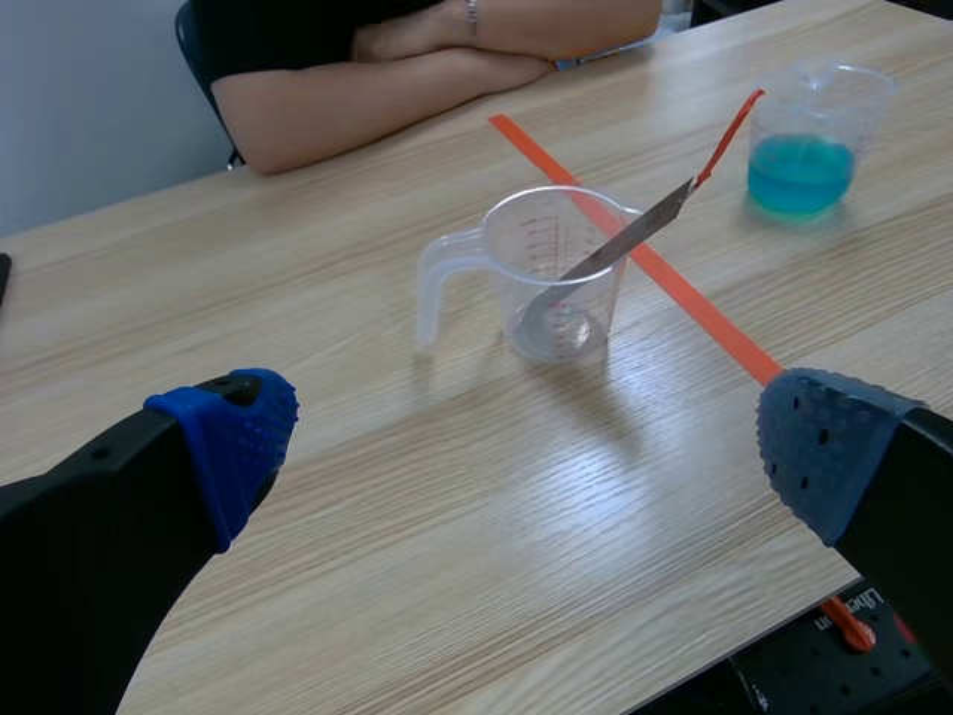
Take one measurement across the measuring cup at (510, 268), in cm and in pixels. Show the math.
Physical span ≈ 11.9 cm
Edge pixels: (421, 258), (619, 281)
Span in the image = sqrt((619 - 421)^2 + (281 - 258)^2) = 199 px
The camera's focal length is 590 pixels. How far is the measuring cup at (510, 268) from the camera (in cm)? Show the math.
Depth = focal length * physical span / span in the image = 590 * 11.9 / 199 = 35.3 cm
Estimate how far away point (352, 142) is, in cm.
59.1
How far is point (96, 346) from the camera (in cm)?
45.3
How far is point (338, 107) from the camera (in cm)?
56.3
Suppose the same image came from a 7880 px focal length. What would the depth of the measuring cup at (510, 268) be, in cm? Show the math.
Depth = focal length * physical span / span in the image = 7880 * 11.9 / 199 = 471.2 cm
